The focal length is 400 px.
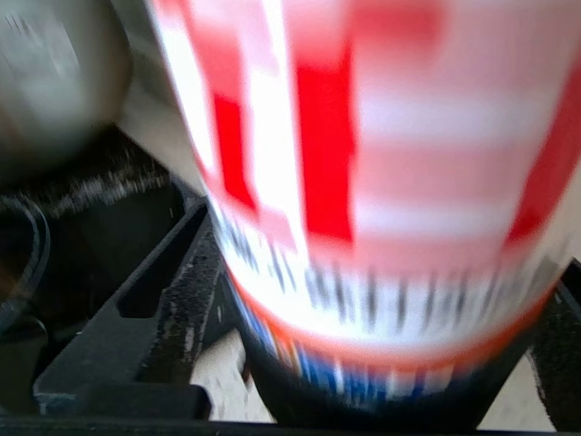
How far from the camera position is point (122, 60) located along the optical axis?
0.32 metres

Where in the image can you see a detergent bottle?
(372,180)

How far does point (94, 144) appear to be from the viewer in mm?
321

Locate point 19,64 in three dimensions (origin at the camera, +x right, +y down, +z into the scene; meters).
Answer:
(-0.160, -0.091, 0.249)

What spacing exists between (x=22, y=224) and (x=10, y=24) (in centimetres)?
11.7

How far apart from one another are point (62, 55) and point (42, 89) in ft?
0.08

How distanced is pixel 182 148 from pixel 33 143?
0.313ft

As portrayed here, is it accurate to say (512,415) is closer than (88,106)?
Yes

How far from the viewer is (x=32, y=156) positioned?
11.10 inches

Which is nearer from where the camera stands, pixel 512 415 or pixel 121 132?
pixel 512 415

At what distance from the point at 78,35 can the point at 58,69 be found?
2.6cm

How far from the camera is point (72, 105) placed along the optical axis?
0.927 ft

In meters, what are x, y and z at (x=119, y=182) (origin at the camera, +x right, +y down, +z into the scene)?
(-0.119, -0.025, 0.287)

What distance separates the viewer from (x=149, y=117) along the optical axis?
35.3 centimetres

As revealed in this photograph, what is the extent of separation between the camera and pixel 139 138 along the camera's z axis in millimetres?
330

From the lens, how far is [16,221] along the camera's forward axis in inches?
10.44

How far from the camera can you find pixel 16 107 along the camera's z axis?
259 millimetres
